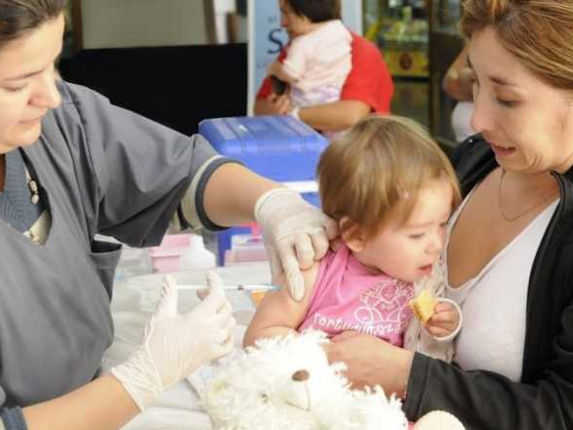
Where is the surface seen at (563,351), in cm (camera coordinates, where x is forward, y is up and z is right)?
(136, -20, 41)

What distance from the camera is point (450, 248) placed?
1648 millimetres

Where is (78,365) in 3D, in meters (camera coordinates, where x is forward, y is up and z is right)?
(1.57, -0.26, -0.36)

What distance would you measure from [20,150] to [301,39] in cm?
214

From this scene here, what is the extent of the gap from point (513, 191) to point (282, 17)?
7.61 ft

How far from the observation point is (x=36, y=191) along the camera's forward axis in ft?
5.23

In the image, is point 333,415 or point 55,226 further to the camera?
point 55,226

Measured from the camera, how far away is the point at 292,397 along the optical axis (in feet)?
4.08

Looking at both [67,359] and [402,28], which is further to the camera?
[402,28]

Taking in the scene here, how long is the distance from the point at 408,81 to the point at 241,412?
8289mm

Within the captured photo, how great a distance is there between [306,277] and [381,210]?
0.20 meters

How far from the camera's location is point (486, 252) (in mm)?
1554

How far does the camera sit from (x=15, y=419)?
1308mm

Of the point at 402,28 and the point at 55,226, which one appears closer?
the point at 55,226

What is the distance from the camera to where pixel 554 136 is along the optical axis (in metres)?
1.41

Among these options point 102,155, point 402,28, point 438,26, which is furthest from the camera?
point 402,28

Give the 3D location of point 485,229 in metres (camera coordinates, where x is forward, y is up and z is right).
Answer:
(1.60, -0.02, 0.35)

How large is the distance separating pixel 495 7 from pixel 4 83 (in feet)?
2.42

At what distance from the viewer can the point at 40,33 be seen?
1348 mm

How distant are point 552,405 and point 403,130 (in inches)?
19.8

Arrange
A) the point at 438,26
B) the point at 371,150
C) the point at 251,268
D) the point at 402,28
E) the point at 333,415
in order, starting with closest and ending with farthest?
the point at 333,415
the point at 371,150
the point at 251,268
the point at 438,26
the point at 402,28

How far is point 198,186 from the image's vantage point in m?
1.86

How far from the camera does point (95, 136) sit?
1.77 metres
